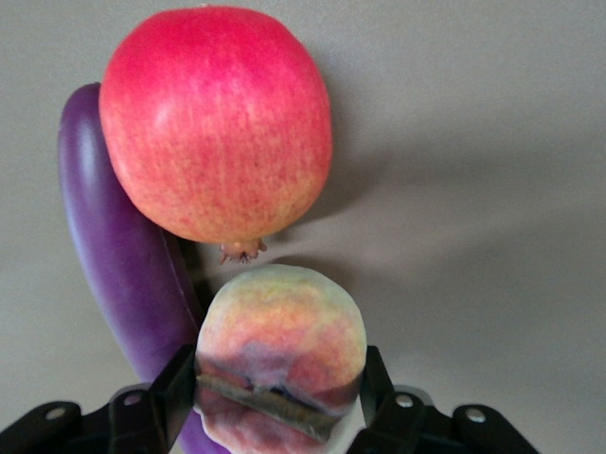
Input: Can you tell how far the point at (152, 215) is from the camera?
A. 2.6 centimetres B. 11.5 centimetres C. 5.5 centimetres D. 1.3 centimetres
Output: B. 11.5 centimetres
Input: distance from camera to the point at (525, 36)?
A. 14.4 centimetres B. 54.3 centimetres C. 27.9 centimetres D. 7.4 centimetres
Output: A. 14.4 centimetres
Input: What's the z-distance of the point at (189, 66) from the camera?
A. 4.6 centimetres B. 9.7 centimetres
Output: B. 9.7 centimetres
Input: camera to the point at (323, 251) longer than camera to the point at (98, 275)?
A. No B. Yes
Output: B. Yes
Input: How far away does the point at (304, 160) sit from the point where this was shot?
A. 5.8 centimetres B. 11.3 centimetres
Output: B. 11.3 centimetres
